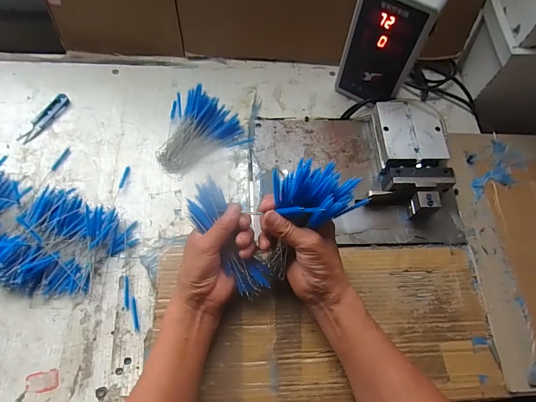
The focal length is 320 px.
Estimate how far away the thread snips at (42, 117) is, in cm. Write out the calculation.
Edges: (68, 97), (22, 143)
True span ≈ 10.5 cm
Apparent span = √((68 − 22)² + (143 − 97)²) = 65 px
Distance = focal length × true span ÷ apparent span = 320 × 10.5 ÷ 65 = 51.7 cm
